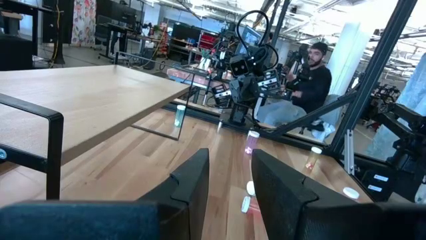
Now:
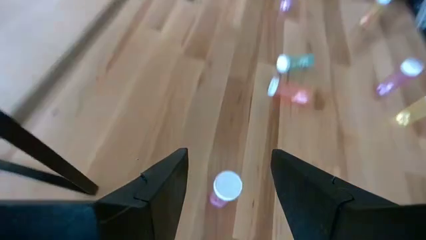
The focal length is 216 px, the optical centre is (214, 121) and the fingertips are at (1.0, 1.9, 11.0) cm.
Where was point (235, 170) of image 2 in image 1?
out of view
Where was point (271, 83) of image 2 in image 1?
[244, 202]
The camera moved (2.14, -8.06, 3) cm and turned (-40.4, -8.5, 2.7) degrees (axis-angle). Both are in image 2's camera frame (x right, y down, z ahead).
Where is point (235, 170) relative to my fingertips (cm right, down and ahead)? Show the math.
In image 1: out of view, so can't triangulate
Depth by eye ~ 27.4 cm
Right of the camera = (x - centre x) * depth / focal length = (235 - 214) * 27.4 / 216 = 2.7 cm
Down from the camera = (y - centre y) * depth / focal length = (170 - 121) * 27.4 / 216 = 6.2 cm
From the fingertips = (right, down, depth) - fingertips = (2.7, 6.2, 27.4) - (1.0, 1.9, 11.0) = (1.7, 4.3, 16.4) cm
Is that point where the fingertips would close? no
